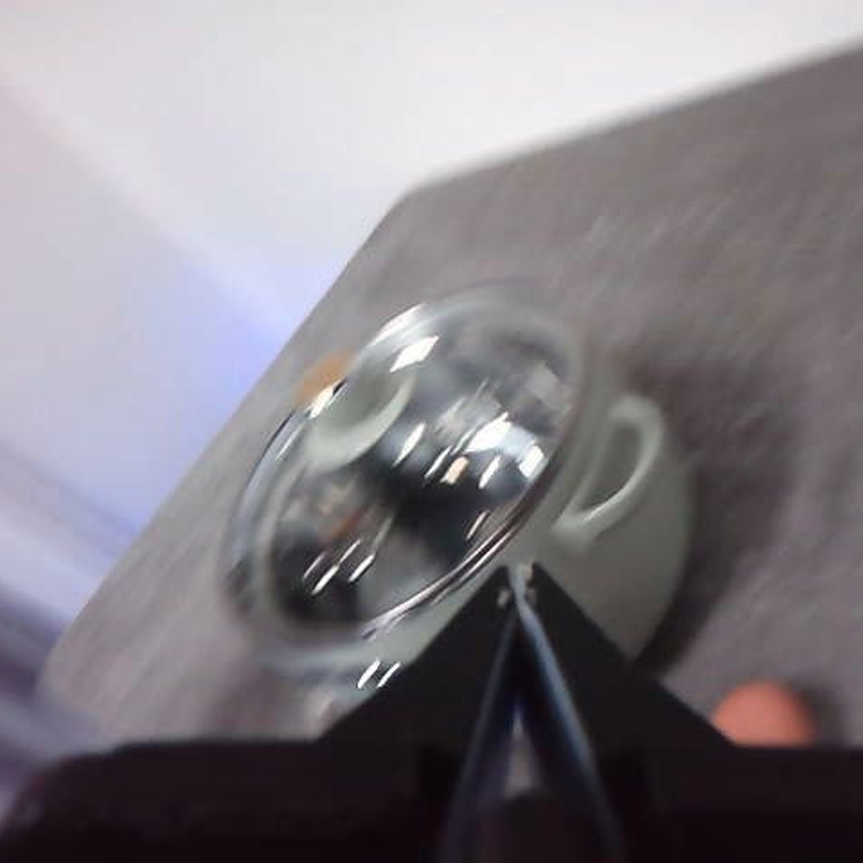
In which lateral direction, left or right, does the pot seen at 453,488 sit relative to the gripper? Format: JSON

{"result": "left"}

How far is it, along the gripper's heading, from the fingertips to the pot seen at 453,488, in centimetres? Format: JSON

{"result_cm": 34.2}

